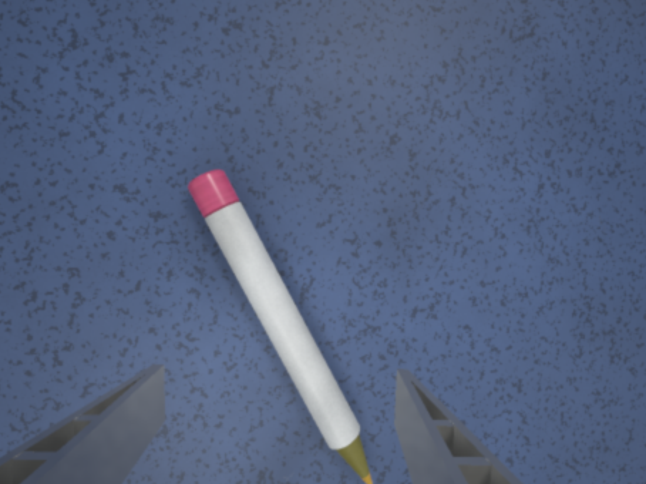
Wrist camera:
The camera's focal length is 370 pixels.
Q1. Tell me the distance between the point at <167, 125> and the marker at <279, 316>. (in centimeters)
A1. 8.7 cm

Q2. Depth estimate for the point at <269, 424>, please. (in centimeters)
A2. 15.7 cm

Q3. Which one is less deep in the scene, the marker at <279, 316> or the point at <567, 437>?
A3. the marker at <279, 316>

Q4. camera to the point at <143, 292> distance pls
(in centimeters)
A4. 14.9 cm

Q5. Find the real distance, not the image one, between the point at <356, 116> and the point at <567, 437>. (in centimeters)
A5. 18.4 cm

